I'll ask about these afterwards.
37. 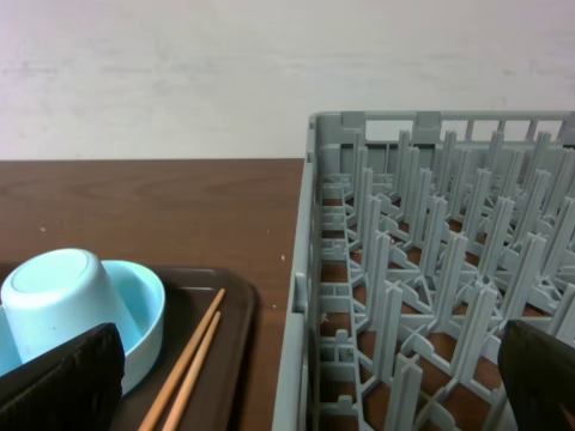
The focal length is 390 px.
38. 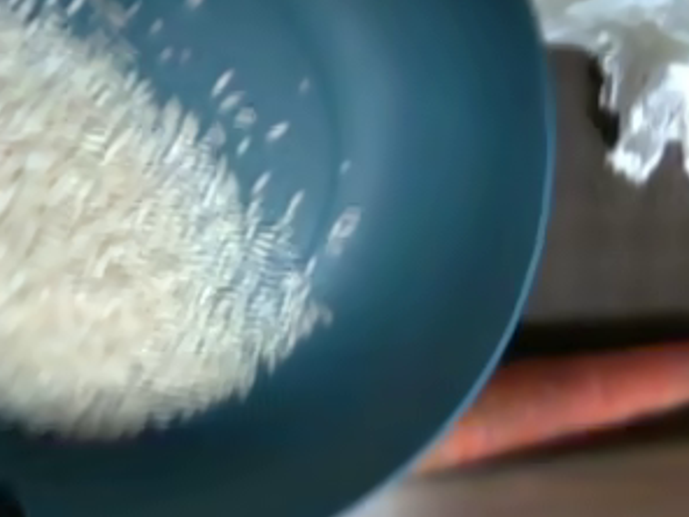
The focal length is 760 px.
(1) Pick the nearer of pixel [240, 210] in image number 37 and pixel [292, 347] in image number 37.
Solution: Pixel [292, 347] in image number 37
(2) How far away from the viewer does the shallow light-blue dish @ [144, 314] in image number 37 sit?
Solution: 31.1 centimetres
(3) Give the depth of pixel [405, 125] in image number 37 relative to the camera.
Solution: 50.6 centimetres
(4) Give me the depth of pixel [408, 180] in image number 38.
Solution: 20.6 centimetres
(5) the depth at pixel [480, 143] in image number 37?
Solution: 47.7 centimetres
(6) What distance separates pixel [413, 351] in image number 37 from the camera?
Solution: 28.1 centimetres
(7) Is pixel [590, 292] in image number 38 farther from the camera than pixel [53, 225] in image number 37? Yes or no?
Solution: No
